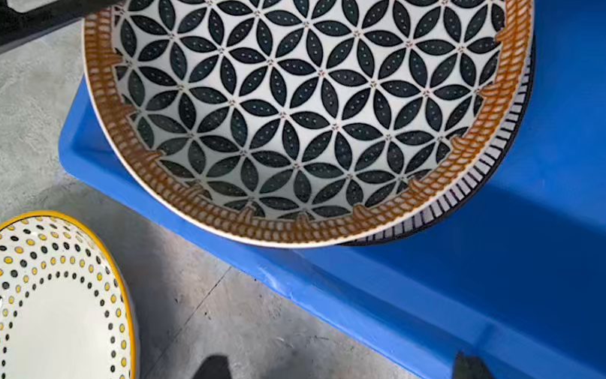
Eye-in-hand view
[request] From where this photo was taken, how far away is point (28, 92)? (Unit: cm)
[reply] 48.2 cm
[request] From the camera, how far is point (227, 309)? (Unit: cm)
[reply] 37.0 cm
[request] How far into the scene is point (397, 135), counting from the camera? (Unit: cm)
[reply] 22.8 cm
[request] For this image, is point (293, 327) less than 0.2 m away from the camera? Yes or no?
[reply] no
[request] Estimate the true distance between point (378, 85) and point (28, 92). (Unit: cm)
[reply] 38.4 cm
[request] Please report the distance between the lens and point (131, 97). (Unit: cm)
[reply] 23.9 cm
